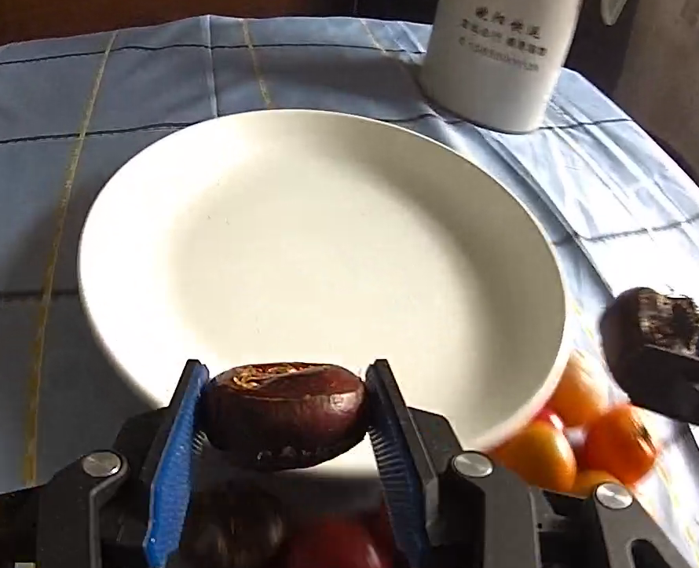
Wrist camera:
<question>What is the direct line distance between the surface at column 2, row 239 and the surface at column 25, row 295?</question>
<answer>approx. 0.054 m</answer>
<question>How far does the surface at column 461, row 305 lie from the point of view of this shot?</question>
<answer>approx. 0.268 m</answer>
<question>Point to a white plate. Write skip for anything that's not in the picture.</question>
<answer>column 324, row 247</answer>
